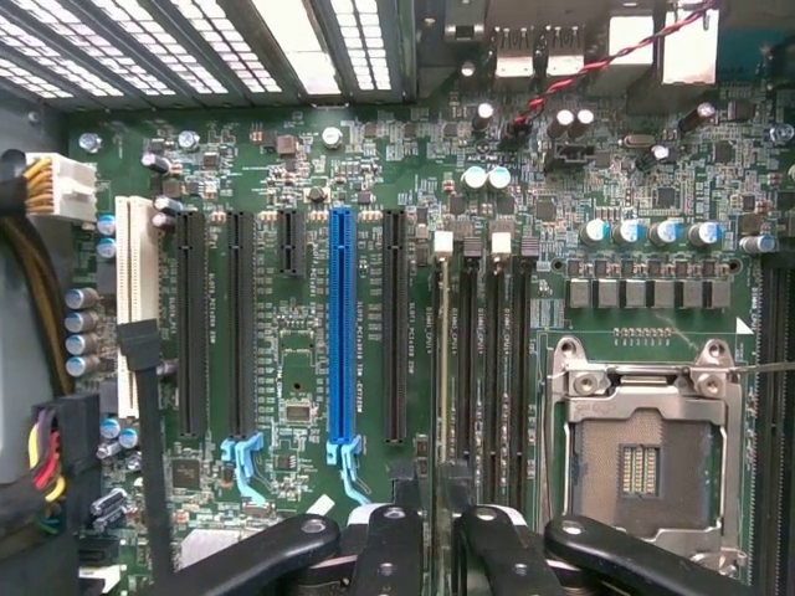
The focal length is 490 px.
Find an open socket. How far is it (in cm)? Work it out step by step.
Position in the image: (640, 460)
Edge pixels: (564, 455), (740, 455)
Apparent size = 740 - 564 = 176 px
True size ≈ 6.7 cm
Distance = focal length × true size / apparent size = 490 × 6.7 / 176 = 18.7 cm
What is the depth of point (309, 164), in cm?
19.4
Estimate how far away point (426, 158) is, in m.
0.19
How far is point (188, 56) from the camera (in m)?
0.15
